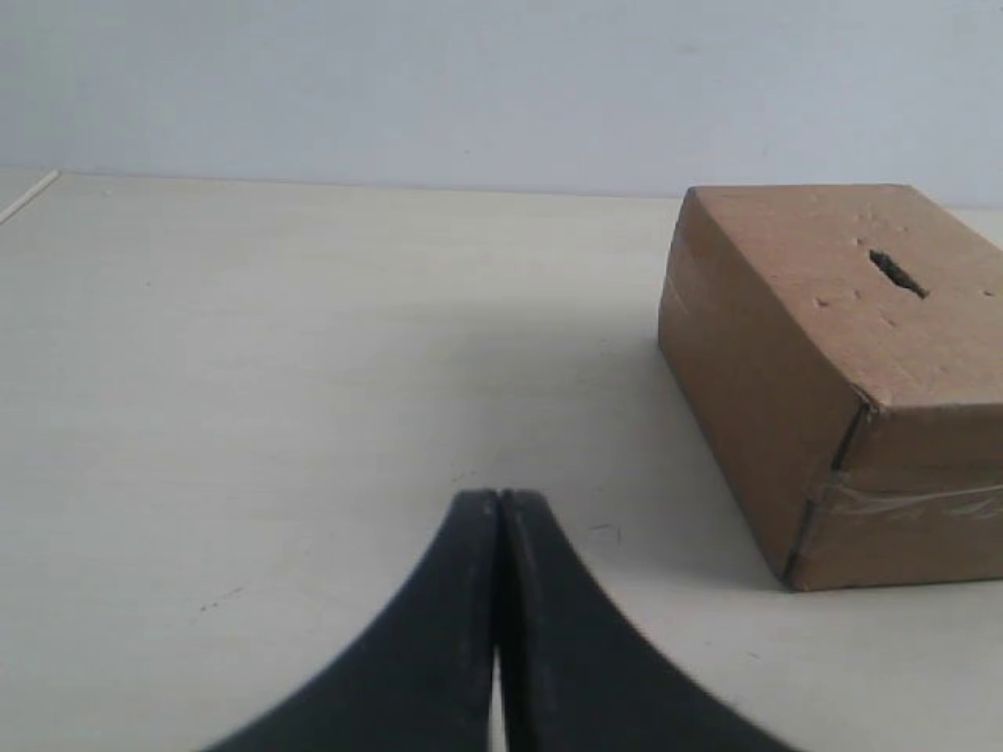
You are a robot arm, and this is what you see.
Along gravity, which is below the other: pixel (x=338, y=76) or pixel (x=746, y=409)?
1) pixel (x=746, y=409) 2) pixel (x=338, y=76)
1) pixel (x=746, y=409)
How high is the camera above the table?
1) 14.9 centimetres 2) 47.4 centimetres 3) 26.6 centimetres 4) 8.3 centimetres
3) 26.6 centimetres
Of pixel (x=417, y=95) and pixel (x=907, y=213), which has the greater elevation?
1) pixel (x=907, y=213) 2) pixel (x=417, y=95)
1) pixel (x=907, y=213)
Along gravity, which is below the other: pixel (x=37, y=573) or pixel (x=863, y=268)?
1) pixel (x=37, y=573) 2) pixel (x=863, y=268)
1) pixel (x=37, y=573)
